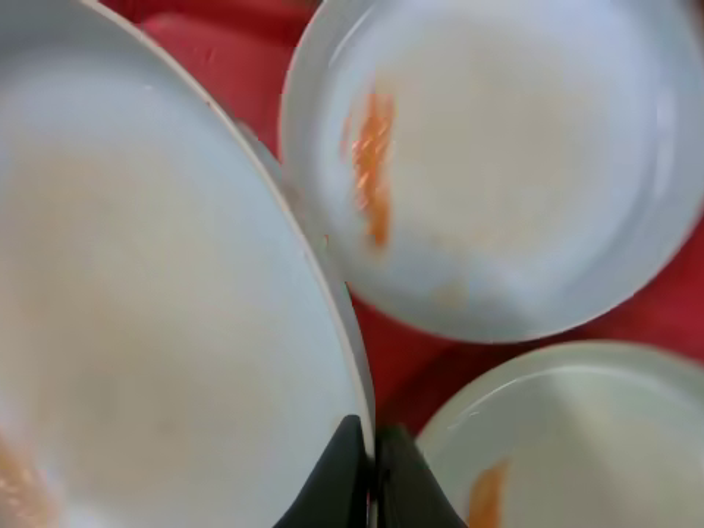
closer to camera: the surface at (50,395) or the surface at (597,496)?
the surface at (50,395)
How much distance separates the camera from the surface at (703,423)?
20.0 cm
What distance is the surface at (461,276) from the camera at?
22.0 cm
